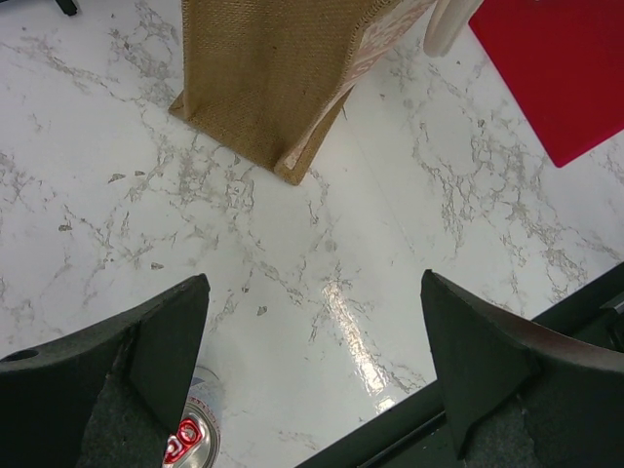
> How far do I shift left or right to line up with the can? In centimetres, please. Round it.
7 centimetres to the left
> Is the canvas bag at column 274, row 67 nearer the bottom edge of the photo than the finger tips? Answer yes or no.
No
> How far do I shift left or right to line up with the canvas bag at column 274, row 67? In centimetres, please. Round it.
3 centimetres to the left
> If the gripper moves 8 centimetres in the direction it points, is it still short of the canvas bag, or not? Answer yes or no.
Yes
